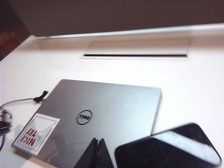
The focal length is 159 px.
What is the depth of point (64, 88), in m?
0.482
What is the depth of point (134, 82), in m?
0.442
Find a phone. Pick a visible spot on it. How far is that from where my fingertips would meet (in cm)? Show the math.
Where the fingertips would meet: pixel (99, 145), depth ≈ 9.6 cm
Phone: pixel (168, 151), depth ≈ 27.1 cm
Forward = object depth - fingertip depth = 27.1 - 9.6 = 17.5 cm
Right of the fingertips ≈ 10.1 cm
Down from the fingertips ≈ 7.7 cm
Distance = sqrt(forward^2 + right^2 + down^2) = sqrt(17.5^2 + 10.1^2 + 7.7^2) = 21.6 cm
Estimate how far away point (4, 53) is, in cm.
261.2
